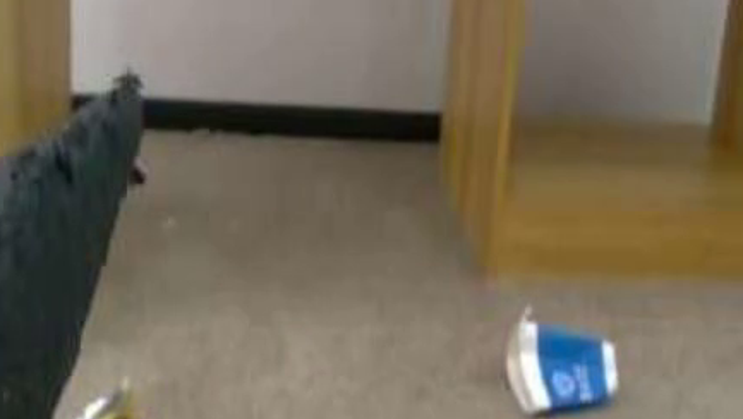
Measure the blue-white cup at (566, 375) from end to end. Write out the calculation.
Actual size ≈ 13.5 cm
Edges: (504, 354), (616, 393)
Apparent size = √((616 − 504)² + (393 − 354)²) = 119 px
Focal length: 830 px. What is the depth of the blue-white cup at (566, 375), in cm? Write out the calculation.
Depth = focal length × actual size ÷ apparent size = 830 × 13.5 ÷ 119 = 94.2 cm
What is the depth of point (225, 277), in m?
1.14
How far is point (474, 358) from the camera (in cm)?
103.8
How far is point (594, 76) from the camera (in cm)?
169.4
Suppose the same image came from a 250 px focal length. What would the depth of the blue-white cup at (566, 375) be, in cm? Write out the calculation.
Depth = focal length × actual size ÷ apparent size = 250 × 13.5 ÷ 119 = 28.4 cm
